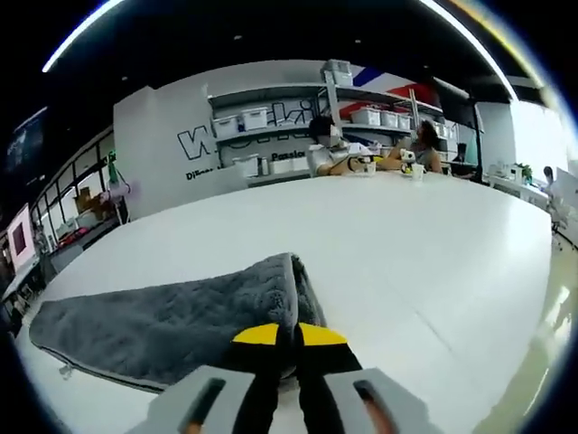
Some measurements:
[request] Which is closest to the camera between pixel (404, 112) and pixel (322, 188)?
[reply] pixel (322, 188)
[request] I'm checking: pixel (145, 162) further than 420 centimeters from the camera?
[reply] no
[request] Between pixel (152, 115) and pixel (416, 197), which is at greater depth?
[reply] pixel (152, 115)
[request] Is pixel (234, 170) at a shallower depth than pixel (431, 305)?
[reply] no
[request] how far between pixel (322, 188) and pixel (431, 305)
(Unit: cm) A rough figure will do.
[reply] 70
